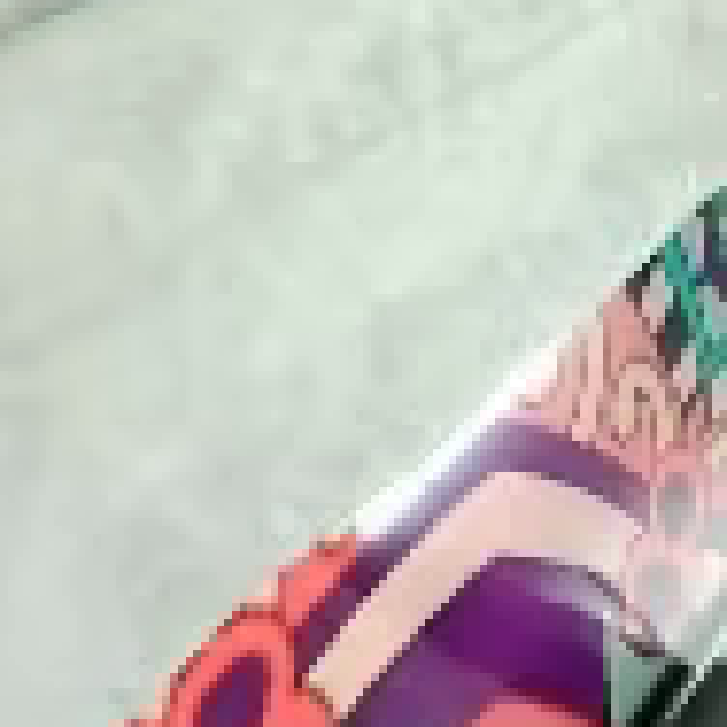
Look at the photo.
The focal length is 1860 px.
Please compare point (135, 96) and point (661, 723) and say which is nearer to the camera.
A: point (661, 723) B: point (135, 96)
B
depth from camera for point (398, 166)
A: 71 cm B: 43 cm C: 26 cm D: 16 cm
B
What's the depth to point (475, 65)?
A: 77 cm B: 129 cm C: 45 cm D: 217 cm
C
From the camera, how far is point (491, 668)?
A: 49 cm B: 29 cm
A
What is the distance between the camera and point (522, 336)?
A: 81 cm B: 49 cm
B
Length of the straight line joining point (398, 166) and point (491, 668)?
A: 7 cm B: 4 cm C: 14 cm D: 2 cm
C
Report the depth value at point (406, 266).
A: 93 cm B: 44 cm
B
